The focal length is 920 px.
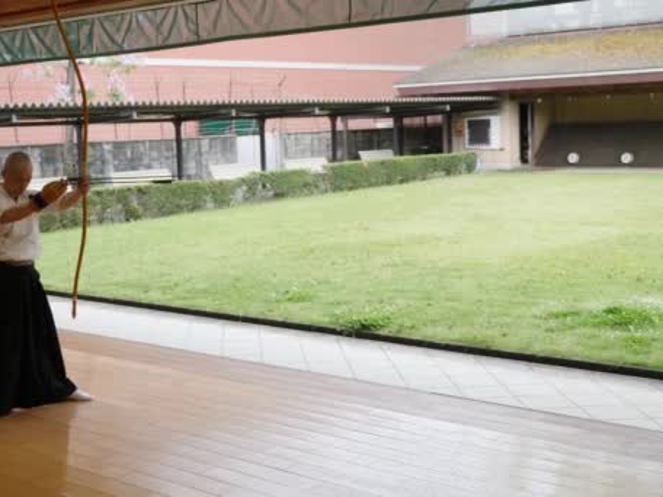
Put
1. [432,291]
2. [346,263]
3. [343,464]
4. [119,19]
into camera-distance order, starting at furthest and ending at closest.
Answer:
[346,263], [432,291], [119,19], [343,464]

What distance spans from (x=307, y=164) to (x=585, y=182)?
7521mm

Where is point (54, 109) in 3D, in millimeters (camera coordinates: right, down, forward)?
(-4028, -2020, 13251)

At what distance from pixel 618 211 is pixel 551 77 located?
359 inches

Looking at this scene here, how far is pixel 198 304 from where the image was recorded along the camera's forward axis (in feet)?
24.3

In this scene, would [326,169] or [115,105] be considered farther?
[326,169]

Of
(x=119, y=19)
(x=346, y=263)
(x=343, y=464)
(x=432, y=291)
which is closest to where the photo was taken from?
(x=343, y=464)

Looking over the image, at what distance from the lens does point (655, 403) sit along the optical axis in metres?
4.56

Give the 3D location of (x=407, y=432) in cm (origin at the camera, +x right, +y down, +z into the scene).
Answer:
(31, 76, 381)

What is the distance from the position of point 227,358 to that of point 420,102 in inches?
677

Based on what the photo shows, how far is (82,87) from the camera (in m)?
3.77

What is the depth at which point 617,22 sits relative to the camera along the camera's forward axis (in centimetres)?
2402

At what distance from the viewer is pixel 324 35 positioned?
28.0 metres

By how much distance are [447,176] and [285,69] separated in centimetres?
779

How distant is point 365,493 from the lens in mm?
3113

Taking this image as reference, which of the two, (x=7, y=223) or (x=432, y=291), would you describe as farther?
(x=432, y=291)

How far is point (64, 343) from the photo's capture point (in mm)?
5761

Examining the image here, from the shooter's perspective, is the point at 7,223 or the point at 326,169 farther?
the point at 326,169

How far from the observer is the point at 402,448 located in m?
3.59

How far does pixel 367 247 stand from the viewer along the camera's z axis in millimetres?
10567

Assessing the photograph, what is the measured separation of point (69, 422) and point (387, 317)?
9.93 feet

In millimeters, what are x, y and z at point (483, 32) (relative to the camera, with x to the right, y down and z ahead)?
(4362, -6205, 26606)

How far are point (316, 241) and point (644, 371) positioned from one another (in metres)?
6.37
